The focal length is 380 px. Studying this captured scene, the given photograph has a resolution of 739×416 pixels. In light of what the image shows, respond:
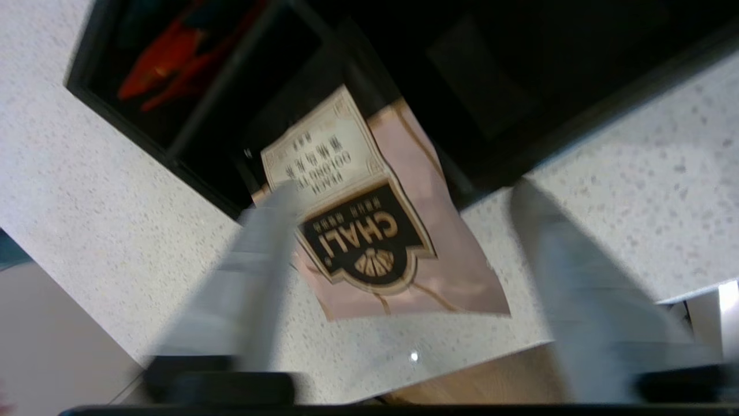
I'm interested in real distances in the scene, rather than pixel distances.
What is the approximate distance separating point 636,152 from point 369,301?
5.06 inches

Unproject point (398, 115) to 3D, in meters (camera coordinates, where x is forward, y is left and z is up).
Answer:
(0.102, -0.008, 0.026)

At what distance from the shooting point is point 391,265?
0.127m

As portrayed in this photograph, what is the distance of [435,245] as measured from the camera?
114 mm

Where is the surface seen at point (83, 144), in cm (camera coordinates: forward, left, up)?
(29.1, 22.4, 5.3)

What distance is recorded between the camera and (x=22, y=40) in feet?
0.877

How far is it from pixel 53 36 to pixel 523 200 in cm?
32.0

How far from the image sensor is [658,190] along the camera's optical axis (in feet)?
0.528

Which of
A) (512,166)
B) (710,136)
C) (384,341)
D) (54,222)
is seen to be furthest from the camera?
(54,222)

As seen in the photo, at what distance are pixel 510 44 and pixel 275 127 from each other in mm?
99

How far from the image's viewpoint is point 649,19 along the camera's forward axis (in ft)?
0.429

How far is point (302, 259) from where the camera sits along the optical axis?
0.486 feet

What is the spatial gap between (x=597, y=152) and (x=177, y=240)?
0.951 ft

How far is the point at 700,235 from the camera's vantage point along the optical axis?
0.162 metres

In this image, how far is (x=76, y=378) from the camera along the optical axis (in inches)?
43.59

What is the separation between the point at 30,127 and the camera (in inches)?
12.09

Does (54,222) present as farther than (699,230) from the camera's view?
Yes

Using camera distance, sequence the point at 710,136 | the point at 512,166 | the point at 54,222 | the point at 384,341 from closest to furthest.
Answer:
1. the point at 512,166
2. the point at 710,136
3. the point at 384,341
4. the point at 54,222

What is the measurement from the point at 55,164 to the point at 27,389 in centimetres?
109.8

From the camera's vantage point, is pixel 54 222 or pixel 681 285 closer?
pixel 681 285

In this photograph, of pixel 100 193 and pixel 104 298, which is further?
pixel 104 298

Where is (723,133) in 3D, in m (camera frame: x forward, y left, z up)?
(0.145, -0.137, 0.031)

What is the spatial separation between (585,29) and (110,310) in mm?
467
